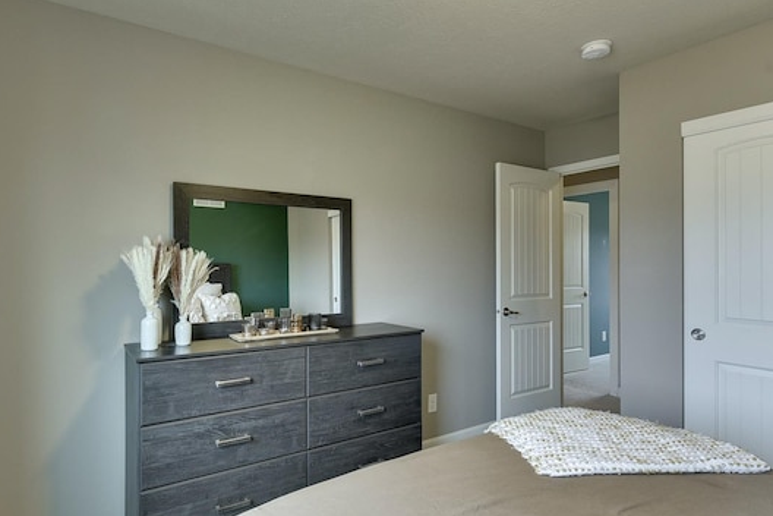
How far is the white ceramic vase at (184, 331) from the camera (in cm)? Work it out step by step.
Endpoints: (183, 316), (183, 346)
Physical size ≈ 13.9 cm
Size in the image = 346 - 316 = 30 px
Focal length ≈ 460 px
Distance = focal length × physical size / size in the image = 460 × 13.9 / 30 = 213.1 cm
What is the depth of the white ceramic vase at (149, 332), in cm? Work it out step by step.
Endpoints: (151, 309), (150, 351)
Physical size ≈ 18.6 cm
Size in the image = √((151 - 150)² + (351 - 309)²) = 42 px
Distance = focal length × physical size / size in the image = 460 × 18.6 / 42 = 203.7 cm
